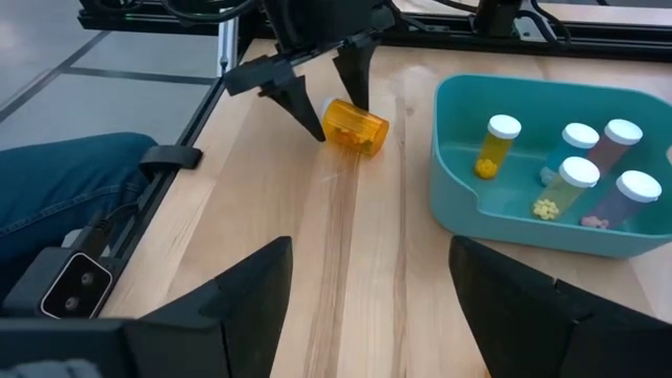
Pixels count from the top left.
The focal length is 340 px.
Which side of the white cap at pixel (637, 185) would I tap, right or left as seen in the image, to move it closer to the orange medicine bottle at pixel (355, 129)?

right

Which of the gripper's sides, left or right, faces the white cap at pixel (637, 185) from the wrist camera's view?

right

